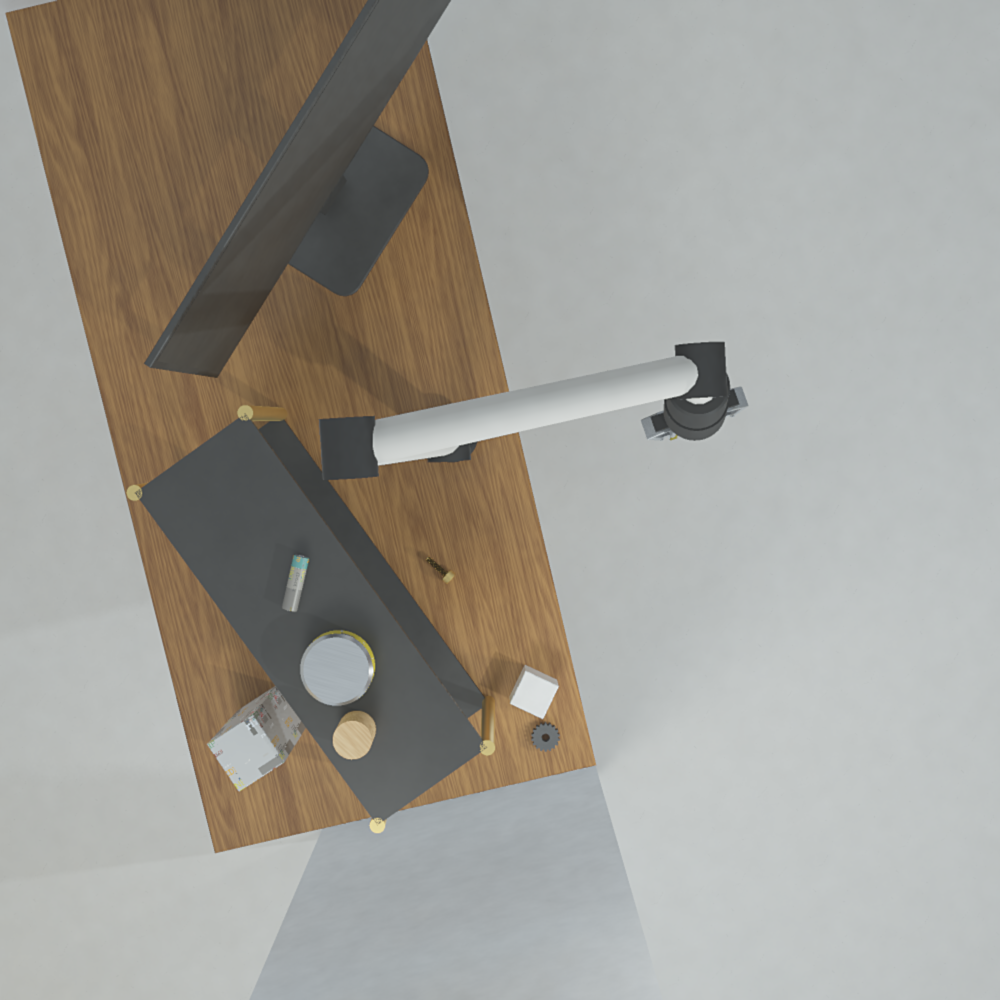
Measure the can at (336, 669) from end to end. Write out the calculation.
Physical size ≈ 8.8 cm
Opposite edges: (320, 701), (354, 634)
Size in pixels = √((354 - 320)² + (701 - 634)²) = 75 px
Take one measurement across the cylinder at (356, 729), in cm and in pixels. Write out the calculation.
Physical size ≈ 5.6 cm
Opposite edges: (344, 756), (365, 713)
Size in pixels = √((365 - 344)² + (756 - 713)²) = 48 px
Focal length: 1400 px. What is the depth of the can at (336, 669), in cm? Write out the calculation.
Depth = focal length · physical size / size in pixels = 1400 · 8.8 / 75 = 164.3 cm
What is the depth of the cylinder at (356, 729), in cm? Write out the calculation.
Depth = focal length · physical size / size in pixels = 1400 · 5.6 / 48 = 163.3 cm
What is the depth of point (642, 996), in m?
1.704
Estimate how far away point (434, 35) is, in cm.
273.8
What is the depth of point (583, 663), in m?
2.809
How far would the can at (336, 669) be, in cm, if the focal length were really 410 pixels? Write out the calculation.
Depth = focal length · physical size / size in pixels = 410 · 8.8 / 75 = 48.1 cm
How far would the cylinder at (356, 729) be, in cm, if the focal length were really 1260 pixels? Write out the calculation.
Depth = focal length · physical size / size in pixels = 1260 · 5.6 / 48 = 147.0 cm
